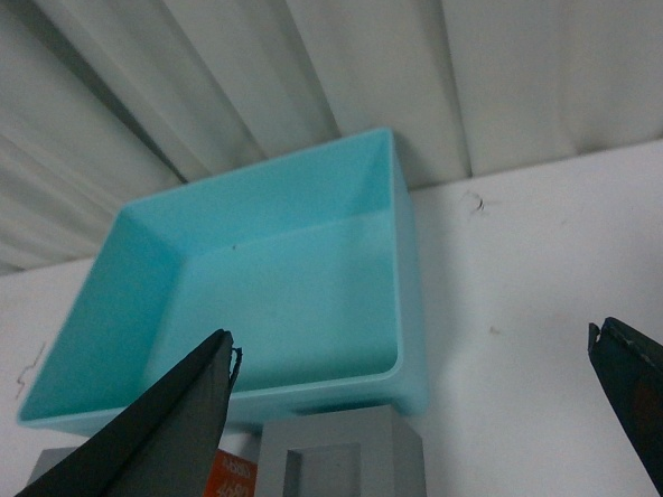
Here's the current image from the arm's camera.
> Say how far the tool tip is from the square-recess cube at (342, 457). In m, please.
0.108 m
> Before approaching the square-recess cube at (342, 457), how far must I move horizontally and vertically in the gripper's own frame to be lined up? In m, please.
0.015 m left and 0.101 m down
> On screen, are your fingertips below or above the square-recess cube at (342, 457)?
above
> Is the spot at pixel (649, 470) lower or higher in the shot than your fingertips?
lower
